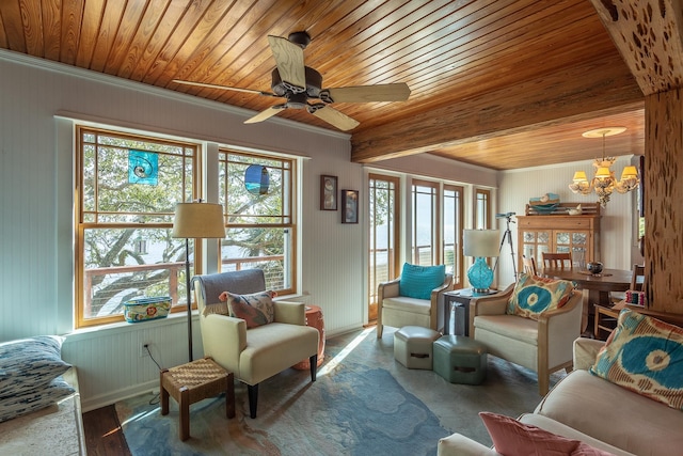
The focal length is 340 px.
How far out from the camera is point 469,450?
3.50ft

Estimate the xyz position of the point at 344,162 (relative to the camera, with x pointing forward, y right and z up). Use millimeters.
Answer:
(4191, 33, 802)

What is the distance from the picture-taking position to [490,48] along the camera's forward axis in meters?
2.15

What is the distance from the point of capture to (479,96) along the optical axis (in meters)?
2.97

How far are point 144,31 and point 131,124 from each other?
3.06 ft

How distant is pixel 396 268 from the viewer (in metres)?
4.99

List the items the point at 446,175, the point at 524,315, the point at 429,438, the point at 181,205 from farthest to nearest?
1. the point at 446,175
2. the point at 524,315
3. the point at 181,205
4. the point at 429,438

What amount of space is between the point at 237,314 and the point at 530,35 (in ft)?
9.25

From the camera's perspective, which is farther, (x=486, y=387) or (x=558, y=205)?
(x=558, y=205)

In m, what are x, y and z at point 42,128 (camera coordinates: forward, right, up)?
(2.37, -2.08, 0.69)

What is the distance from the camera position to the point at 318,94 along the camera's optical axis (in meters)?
1.96

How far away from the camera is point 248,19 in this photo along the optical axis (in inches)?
72.8

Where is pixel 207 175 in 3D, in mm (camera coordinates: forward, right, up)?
(3137, -1235, 482)

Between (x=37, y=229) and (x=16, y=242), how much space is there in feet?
0.47

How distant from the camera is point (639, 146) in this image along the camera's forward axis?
15.3ft

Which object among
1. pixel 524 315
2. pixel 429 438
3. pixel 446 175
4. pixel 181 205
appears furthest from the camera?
pixel 446 175

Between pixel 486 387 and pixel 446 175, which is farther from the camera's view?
pixel 446 175

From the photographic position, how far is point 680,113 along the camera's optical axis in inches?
79.0

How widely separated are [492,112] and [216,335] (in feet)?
9.55

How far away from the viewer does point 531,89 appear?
2.64 m

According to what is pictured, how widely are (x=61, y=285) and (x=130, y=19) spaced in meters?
1.87

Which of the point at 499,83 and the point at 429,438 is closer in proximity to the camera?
the point at 429,438

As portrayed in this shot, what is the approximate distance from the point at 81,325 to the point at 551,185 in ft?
22.6
